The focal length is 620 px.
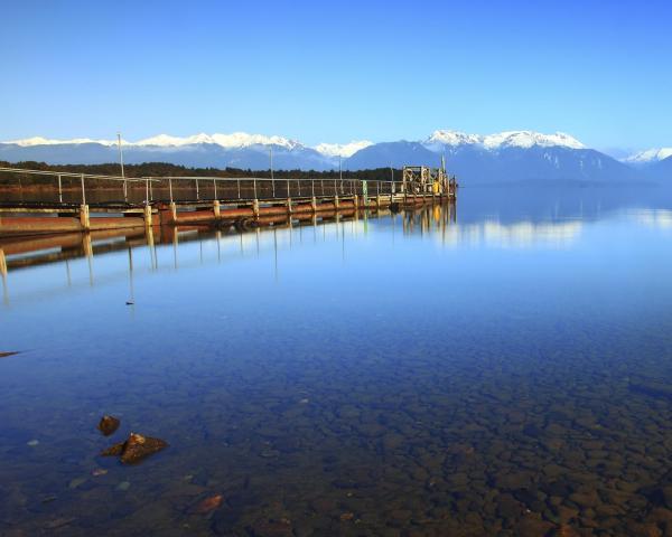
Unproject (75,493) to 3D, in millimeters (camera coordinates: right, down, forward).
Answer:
(-2900, 2513, 6887)

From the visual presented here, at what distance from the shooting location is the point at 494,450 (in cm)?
776

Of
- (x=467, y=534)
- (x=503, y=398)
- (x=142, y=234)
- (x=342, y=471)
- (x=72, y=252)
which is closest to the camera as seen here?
(x=467, y=534)

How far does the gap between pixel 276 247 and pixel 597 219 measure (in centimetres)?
4343

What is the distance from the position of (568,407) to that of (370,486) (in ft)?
12.2

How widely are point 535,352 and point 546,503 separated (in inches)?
229

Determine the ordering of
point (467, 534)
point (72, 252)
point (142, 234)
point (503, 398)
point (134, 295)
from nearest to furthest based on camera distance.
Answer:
point (467, 534)
point (503, 398)
point (134, 295)
point (72, 252)
point (142, 234)

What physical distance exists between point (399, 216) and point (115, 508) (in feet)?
208

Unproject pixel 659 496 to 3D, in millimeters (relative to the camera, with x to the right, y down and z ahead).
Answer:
(3447, 2432, 6598)

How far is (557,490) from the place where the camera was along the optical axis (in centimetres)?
677

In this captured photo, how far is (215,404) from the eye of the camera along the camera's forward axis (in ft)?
31.0

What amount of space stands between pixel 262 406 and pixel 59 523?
351cm

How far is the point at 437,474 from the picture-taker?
23.5ft

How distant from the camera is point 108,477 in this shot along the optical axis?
23.7 ft

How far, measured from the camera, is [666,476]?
7.02 m

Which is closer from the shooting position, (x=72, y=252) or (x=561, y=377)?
(x=561, y=377)

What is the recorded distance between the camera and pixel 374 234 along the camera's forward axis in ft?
145

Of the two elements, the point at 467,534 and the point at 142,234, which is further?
the point at 142,234

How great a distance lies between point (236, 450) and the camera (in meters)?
7.91

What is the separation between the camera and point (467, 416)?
8.81 metres

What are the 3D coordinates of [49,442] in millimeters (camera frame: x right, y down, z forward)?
(-3771, 2295, 8148)

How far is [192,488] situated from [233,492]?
1.61 ft

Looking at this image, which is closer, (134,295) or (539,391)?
(539,391)
